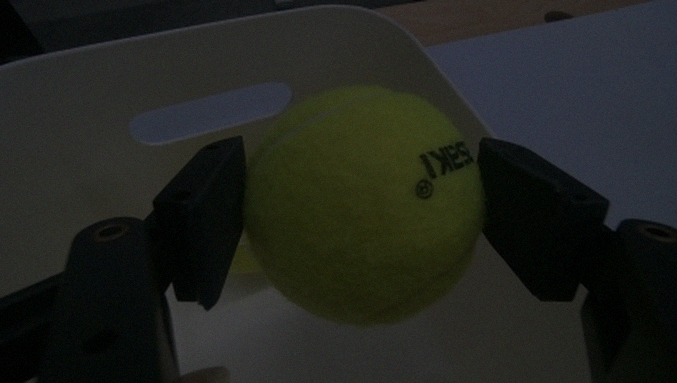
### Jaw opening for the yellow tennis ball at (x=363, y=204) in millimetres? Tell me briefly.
About 68 mm across.

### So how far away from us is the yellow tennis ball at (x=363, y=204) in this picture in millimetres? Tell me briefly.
84 mm.

